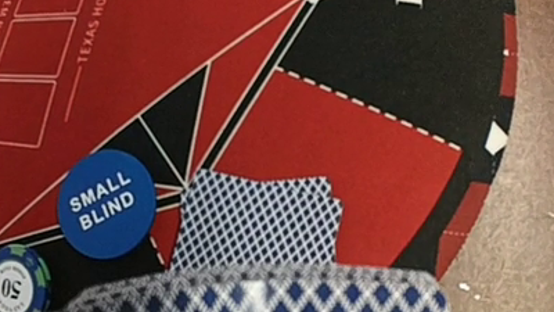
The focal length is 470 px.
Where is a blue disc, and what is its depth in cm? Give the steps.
Pixel: (107, 194)
Opposite edges: (107, 150), (107, 258)
Apparent size = 258 - 150 = 108 px
Physical size: about 4.8 cm
Depth = focal length * physical size / apparent size = 470 * 4.8 / 108 = 20.9 cm
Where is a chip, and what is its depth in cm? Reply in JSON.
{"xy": [15, 280], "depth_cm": 19.2}
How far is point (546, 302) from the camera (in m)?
0.168
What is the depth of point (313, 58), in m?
0.200
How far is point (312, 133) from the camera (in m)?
0.194
